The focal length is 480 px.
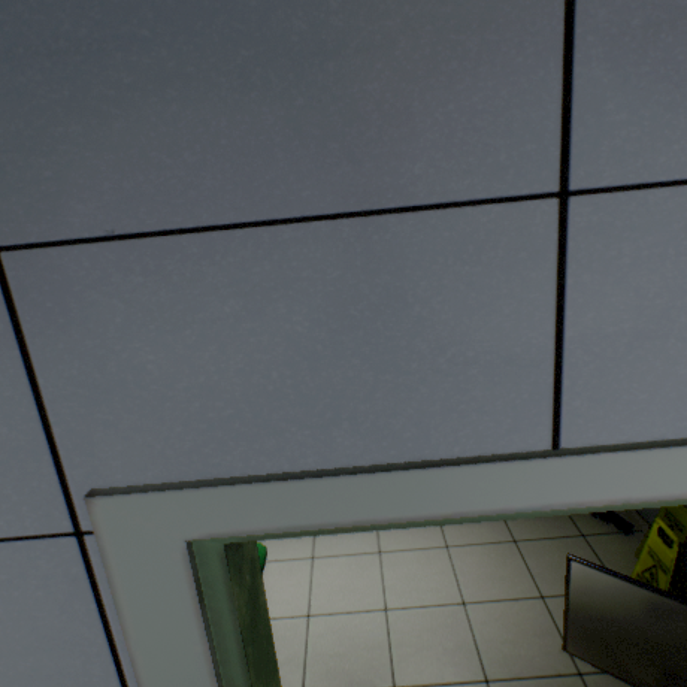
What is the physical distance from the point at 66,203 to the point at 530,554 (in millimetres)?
3697

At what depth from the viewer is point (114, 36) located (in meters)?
0.60

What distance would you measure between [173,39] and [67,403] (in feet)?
1.82

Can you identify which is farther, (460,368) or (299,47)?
(460,368)

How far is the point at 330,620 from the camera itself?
3112mm

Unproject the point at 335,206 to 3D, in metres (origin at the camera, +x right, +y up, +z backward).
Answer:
(-0.01, 0.19, -0.67)

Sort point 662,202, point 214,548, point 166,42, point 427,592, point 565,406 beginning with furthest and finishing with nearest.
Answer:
point 427,592
point 214,548
point 565,406
point 662,202
point 166,42

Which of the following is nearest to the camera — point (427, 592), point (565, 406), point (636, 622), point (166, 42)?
point (166, 42)

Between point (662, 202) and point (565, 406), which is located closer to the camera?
point (662, 202)

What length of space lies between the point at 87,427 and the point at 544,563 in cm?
345

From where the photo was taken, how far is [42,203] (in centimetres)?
66

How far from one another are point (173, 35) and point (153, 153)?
5.9 inches

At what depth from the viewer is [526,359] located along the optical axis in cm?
74

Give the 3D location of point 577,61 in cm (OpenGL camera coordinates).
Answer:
(31, 37, -61)

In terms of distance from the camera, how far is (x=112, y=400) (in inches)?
29.9

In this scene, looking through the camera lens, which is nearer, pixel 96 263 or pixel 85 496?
pixel 96 263

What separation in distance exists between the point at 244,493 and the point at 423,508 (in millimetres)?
294

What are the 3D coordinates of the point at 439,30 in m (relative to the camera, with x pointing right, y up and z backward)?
(0.12, 0.40, -0.60)

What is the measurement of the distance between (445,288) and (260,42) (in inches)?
16.3

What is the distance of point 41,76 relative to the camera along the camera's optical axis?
0.61 m

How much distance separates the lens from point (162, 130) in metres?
0.63

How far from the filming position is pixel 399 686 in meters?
2.68

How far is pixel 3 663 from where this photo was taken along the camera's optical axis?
93cm
